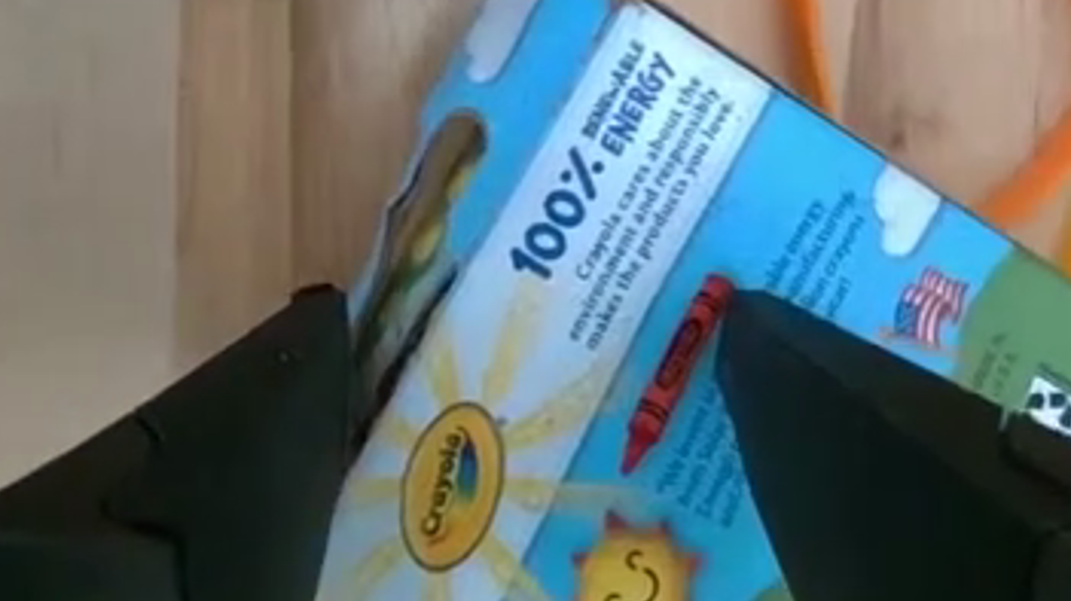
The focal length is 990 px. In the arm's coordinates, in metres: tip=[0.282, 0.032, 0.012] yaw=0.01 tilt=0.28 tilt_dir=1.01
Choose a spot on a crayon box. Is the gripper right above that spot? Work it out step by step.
Crayon box: pixel (685, 303)
Where the gripper would land: (544, 342)
Gap right in the picture ≈ 0.013 m
Gap up in the picture ≈ 0.006 m
Picture right, in the arm's axes = (cos(yaw), sin(yaw)) = (cos(0.01), sin(0.01)) = (1.000, 0.010)
Picture up, in the arm's axes = (-sin(yaw), cos(yaw)) = (-0.010, 1.000)
Move = gap right × picture right + gap up × picture up = 0.013 × (1.000, 0.010) + 0.006 × (-0.010, 1.000) = (0.013, 0.006) m
Goal = tip + move = (0.282, 0.032) + (0.013, 0.006) = (0.295, 0.038) m
Length of the move = √(0.013² + 0.006²) = 0.014 m
Lined up (within 0.02 m)? 0.014 < 0.02, so yes
